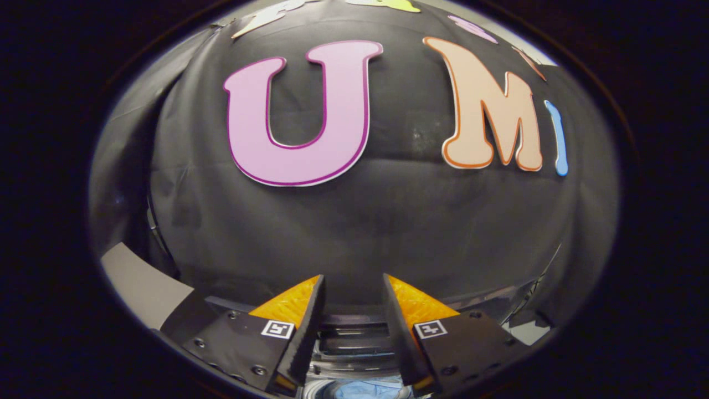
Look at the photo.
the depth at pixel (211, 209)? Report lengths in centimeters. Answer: 31 cm
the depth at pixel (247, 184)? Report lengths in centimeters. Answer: 29 cm
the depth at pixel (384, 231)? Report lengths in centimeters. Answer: 31 cm
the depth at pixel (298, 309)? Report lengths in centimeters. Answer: 9 cm
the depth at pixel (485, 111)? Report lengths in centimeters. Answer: 20 cm
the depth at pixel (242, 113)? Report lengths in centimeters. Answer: 24 cm
